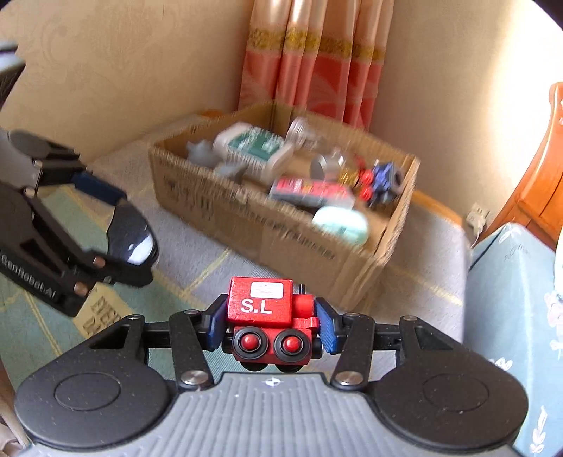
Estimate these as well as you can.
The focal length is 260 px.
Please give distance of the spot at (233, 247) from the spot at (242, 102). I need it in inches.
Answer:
19.0in.
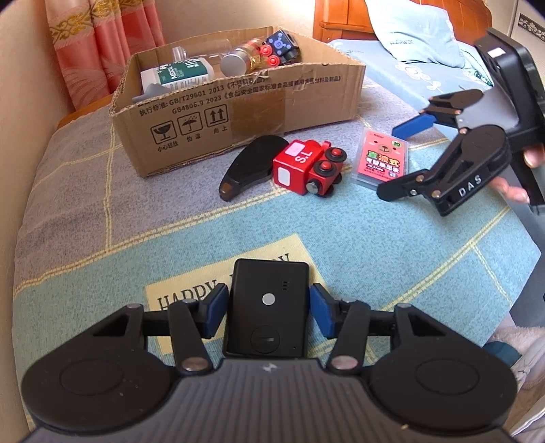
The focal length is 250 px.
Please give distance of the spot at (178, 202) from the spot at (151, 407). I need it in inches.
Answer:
7.3in.
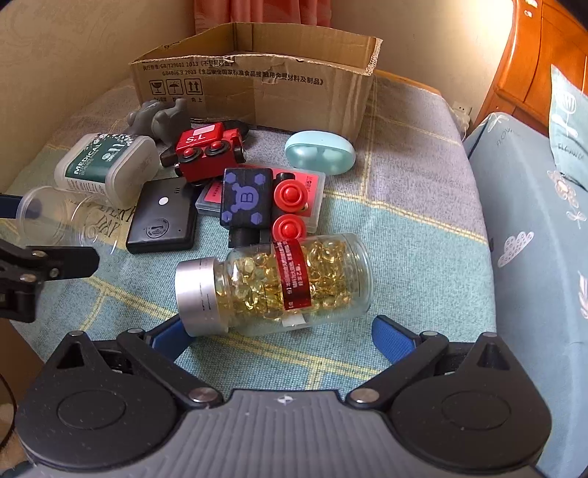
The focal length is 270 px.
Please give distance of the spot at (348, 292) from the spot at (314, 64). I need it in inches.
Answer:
6.9in.
